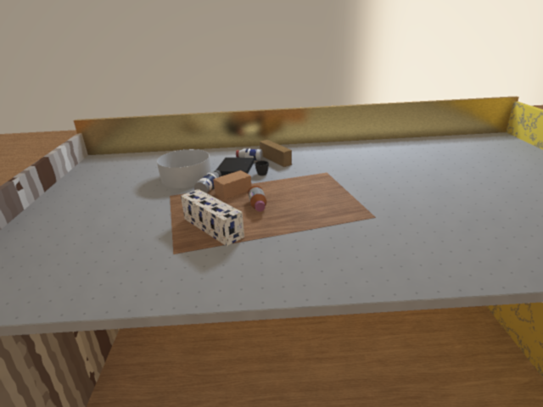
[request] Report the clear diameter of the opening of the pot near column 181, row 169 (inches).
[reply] 7.4
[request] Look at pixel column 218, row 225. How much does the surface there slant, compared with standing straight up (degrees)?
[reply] 0
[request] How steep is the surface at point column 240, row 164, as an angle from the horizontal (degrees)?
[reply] 0
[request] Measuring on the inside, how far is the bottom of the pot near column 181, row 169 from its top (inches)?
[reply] 3.1
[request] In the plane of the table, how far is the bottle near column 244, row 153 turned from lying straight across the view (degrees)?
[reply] 15
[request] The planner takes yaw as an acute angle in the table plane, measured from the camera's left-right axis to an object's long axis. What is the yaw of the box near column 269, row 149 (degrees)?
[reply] 57
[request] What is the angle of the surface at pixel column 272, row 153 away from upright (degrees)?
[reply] 0
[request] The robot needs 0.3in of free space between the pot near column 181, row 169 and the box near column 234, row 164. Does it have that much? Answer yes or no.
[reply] yes
